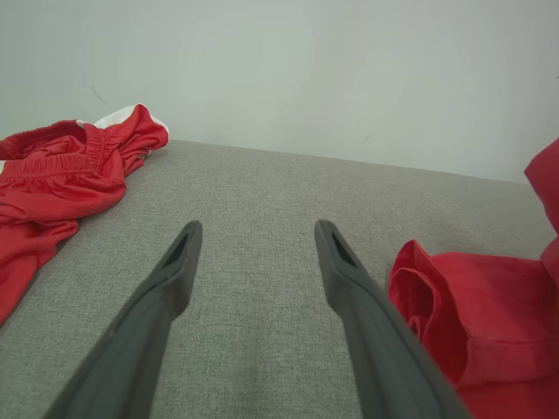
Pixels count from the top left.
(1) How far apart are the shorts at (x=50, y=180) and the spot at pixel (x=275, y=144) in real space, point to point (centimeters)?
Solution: around 45cm
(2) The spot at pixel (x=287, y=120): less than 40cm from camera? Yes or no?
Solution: no
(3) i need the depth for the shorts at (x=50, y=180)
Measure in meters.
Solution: around 0.20m
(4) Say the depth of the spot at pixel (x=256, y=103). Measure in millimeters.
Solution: around 557mm
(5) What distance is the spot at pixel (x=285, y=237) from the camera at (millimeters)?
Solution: around 248mm
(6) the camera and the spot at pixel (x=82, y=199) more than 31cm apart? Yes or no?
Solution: no
